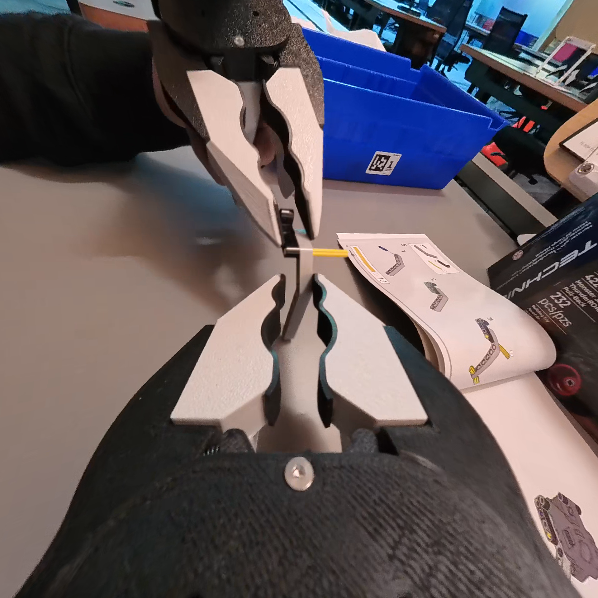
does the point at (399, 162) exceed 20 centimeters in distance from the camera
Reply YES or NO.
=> YES.
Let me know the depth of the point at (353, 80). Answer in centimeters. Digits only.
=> 40.9
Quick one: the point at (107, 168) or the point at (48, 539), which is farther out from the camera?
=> point at (107, 168)
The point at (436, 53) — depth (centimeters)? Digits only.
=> 360.3
